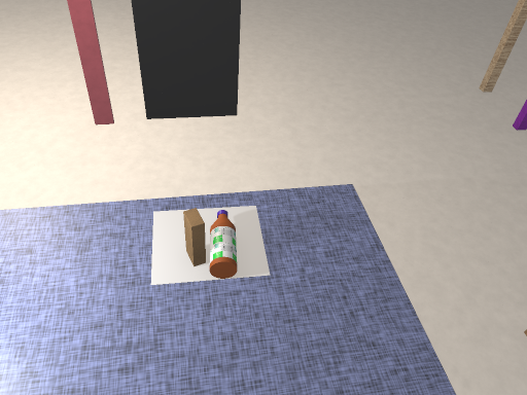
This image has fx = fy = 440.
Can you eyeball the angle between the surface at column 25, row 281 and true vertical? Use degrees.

About 90°.

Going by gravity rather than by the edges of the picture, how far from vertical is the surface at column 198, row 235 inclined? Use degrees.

About 0°.

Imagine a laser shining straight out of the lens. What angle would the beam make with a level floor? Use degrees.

About 43°.

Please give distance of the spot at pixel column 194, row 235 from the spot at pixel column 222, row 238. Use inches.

About 4 inches.

